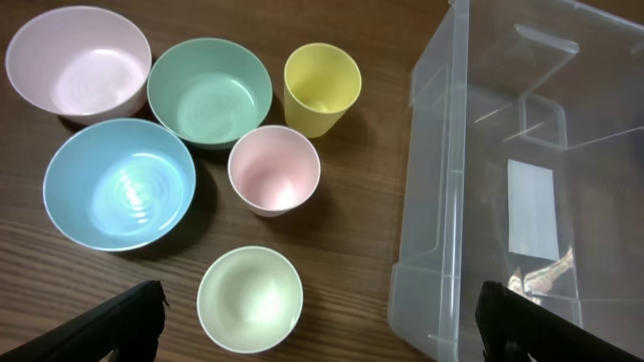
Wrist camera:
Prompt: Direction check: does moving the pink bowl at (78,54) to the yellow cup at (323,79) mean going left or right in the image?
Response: right

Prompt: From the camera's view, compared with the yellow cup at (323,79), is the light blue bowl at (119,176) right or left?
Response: left

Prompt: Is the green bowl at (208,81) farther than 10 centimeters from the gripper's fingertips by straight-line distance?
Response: yes

